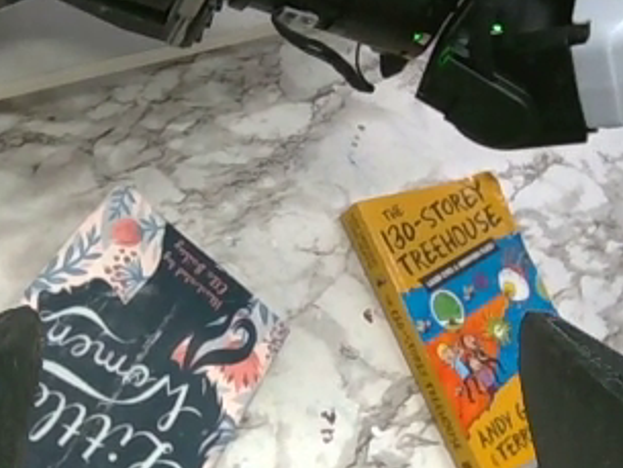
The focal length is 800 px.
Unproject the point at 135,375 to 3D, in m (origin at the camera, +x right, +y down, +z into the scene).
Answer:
(-0.087, 0.070, 0.397)

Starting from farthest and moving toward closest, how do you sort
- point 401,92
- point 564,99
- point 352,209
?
point 401,92 → point 352,209 → point 564,99

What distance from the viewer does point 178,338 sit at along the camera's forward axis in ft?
1.373

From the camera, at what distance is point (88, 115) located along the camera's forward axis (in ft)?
1.581

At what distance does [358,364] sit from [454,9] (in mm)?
229

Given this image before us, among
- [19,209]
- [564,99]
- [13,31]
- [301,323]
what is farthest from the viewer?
[301,323]

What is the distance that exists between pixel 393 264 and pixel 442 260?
0.145 ft

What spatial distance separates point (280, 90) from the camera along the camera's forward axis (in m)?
0.578

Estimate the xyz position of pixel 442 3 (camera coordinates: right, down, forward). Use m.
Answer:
(0.062, -0.109, 0.377)

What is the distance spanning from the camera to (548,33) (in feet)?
1.193

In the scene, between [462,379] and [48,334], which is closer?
[48,334]

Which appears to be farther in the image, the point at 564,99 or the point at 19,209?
the point at 19,209

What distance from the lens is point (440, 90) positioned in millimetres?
380

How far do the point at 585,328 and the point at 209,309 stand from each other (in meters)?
0.344

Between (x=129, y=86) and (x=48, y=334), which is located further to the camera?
(x=129, y=86)

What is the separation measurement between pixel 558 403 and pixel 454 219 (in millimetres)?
457

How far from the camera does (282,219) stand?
525mm

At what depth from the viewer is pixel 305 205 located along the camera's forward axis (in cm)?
54.0

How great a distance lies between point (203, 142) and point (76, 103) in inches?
3.28

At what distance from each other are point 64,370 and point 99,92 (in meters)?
0.192

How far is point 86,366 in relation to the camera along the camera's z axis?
385mm

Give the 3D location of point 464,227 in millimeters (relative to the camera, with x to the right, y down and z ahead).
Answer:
(111, -4, 579)

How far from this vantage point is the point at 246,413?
0.448 metres
